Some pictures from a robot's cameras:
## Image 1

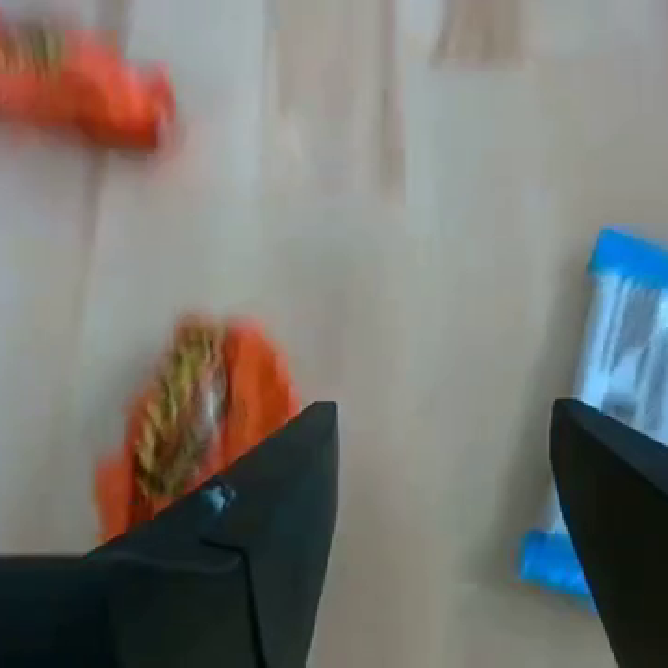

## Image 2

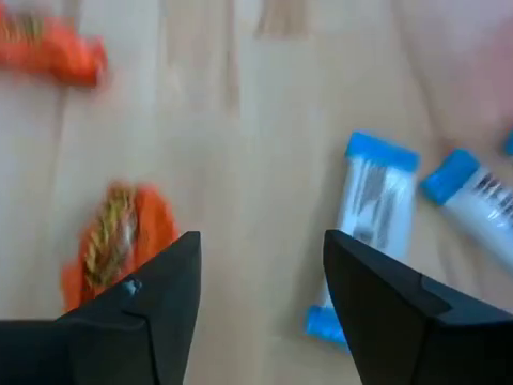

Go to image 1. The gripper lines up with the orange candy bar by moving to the left.
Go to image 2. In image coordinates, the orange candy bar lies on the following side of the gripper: left.
